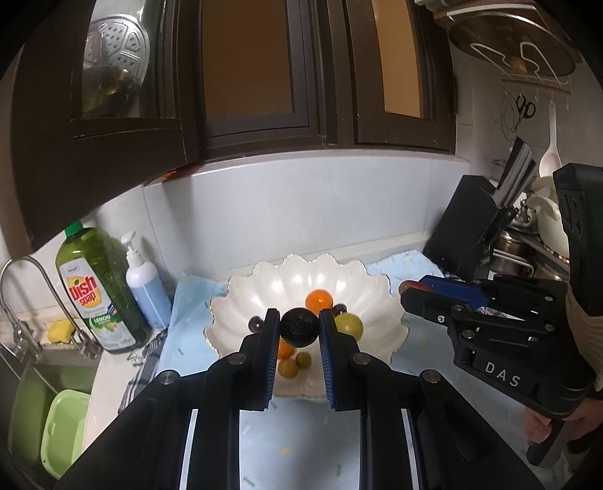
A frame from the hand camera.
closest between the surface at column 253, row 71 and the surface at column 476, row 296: the surface at column 476, row 296
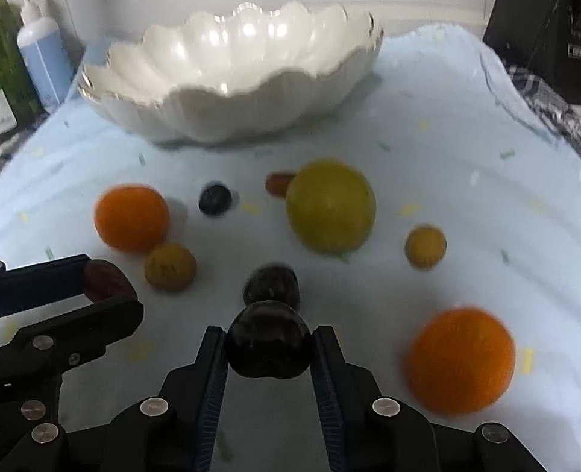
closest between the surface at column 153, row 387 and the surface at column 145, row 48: the surface at column 153, row 387
